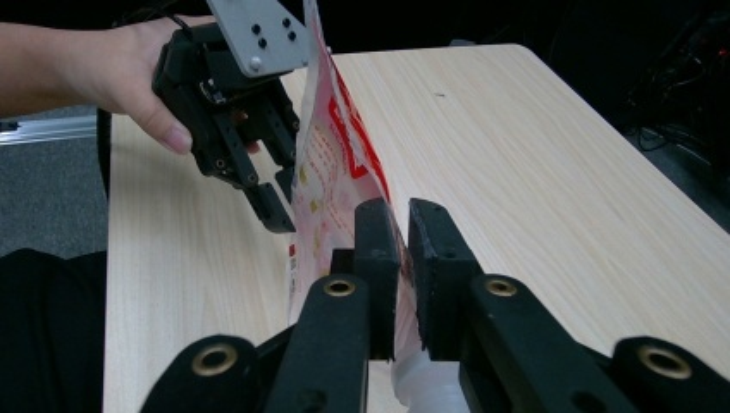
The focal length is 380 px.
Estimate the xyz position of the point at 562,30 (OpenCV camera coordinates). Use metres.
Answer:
(0.733, -0.654, 1.379)

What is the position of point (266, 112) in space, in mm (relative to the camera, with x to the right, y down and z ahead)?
(-67, -64, 256)

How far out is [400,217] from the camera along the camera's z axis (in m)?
0.357

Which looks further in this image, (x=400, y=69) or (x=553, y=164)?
(x=400, y=69)

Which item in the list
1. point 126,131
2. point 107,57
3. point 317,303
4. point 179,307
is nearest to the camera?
point 317,303

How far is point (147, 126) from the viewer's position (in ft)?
0.720

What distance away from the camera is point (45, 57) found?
0.247 meters

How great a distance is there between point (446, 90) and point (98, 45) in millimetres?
388

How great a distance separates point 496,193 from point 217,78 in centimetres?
29.4

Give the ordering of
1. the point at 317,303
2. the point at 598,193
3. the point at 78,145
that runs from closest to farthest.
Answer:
the point at 317,303, the point at 598,193, the point at 78,145

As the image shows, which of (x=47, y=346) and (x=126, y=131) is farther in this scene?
(x=126, y=131)

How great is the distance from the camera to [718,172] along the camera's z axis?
1.427m

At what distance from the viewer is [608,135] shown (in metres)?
0.491

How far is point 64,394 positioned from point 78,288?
92mm

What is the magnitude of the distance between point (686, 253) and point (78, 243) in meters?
1.210

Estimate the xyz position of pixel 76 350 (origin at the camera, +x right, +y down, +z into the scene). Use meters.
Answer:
(-0.246, 0.123, 0.317)

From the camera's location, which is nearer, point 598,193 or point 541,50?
point 598,193

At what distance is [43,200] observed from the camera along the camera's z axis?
1008 millimetres

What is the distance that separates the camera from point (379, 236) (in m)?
0.086

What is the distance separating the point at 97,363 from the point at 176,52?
0.895 ft

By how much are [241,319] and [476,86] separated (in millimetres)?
423

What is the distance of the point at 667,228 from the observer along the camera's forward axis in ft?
1.317

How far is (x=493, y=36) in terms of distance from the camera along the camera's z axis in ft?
4.867
